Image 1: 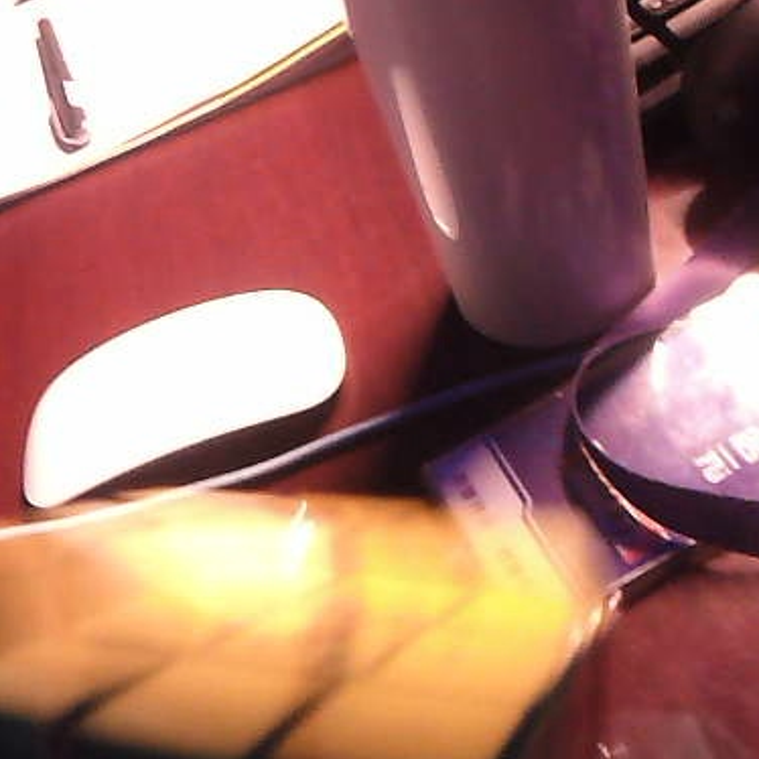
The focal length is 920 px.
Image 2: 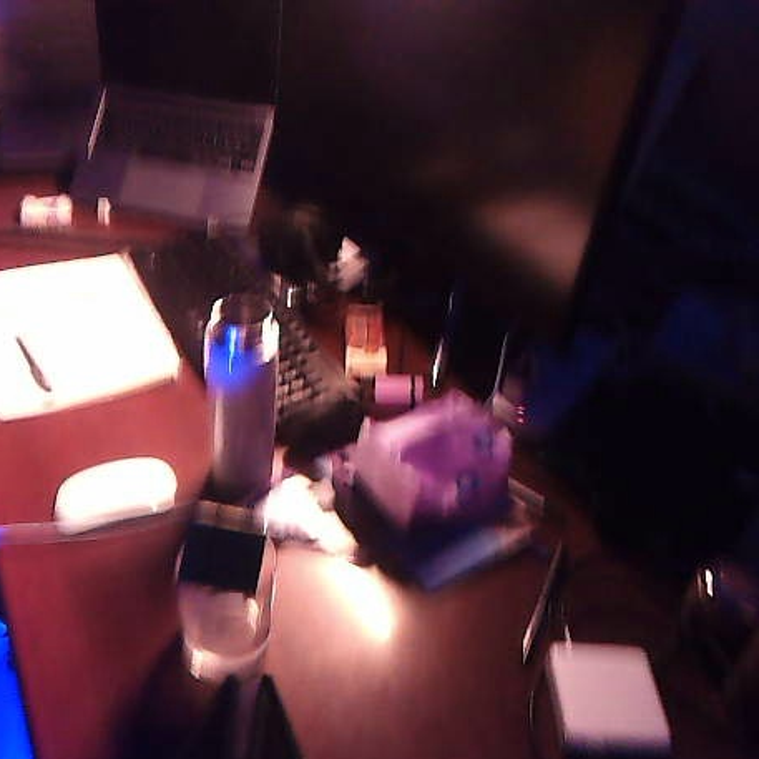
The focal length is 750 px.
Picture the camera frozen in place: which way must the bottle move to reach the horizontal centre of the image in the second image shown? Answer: right
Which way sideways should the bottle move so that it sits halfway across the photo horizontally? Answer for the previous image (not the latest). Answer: left
